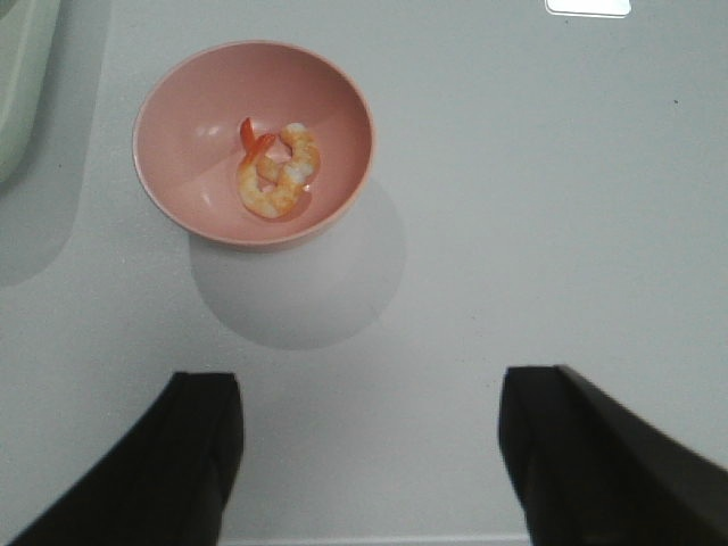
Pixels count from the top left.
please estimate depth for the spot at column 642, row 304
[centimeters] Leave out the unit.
36.1
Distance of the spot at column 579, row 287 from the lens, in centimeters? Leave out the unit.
36.2
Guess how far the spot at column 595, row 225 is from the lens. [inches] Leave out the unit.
14.9
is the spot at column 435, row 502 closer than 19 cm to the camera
No.
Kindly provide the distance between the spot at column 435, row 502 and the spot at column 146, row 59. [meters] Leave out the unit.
0.350
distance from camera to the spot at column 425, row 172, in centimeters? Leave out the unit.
38.6
